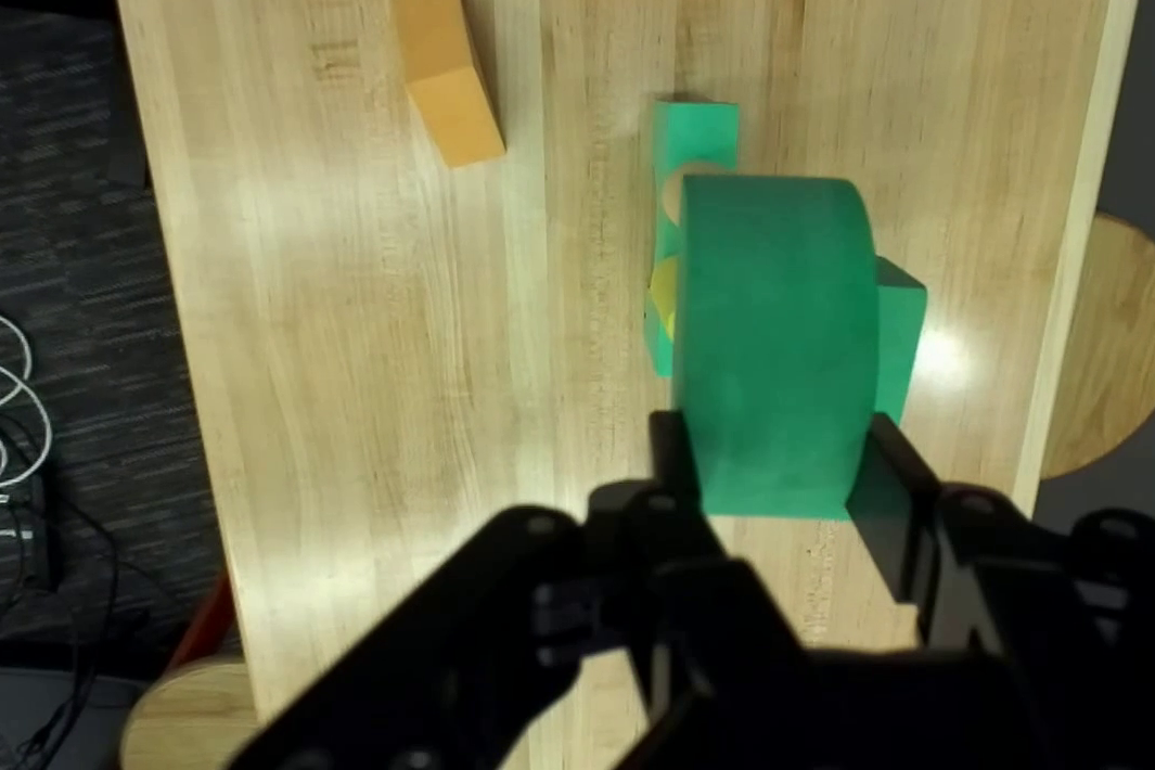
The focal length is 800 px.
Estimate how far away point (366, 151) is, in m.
0.491
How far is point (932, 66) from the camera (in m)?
0.509
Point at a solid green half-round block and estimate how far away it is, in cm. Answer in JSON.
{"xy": [778, 261], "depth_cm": 16.1}
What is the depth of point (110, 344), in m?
1.439
